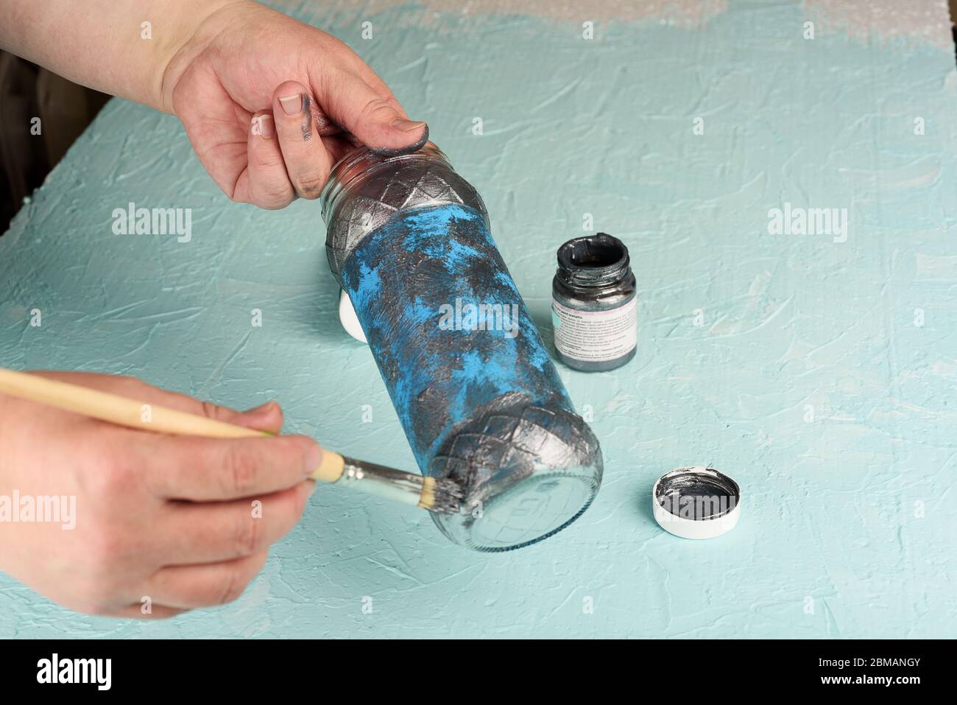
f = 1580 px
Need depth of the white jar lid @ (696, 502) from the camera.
0.683 metres
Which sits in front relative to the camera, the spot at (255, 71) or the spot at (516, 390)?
the spot at (516, 390)
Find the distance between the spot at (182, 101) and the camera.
0.772 metres
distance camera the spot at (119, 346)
0.797 metres
